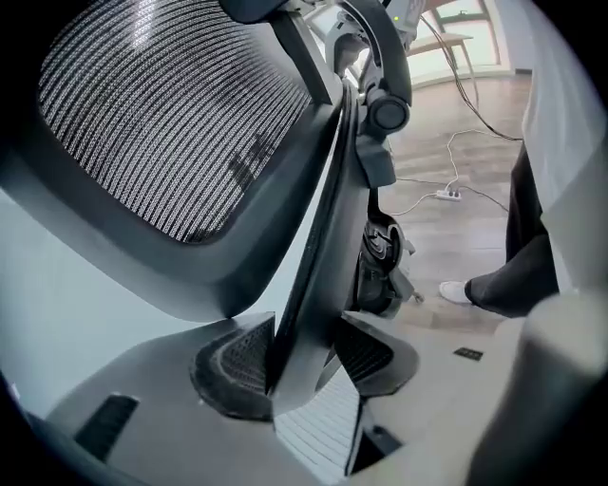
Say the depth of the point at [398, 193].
~102.3 centimetres.

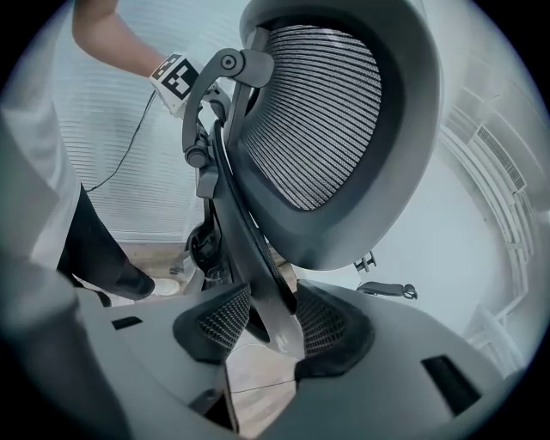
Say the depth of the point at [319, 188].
~9.7 centimetres.

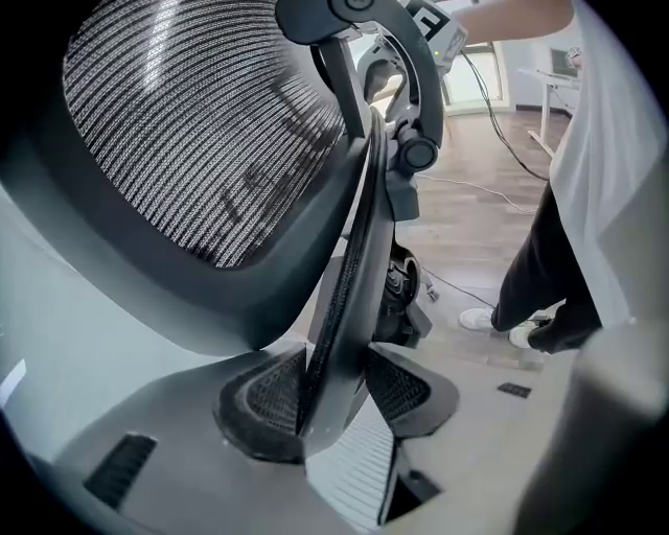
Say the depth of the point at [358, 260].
~10.3 centimetres.

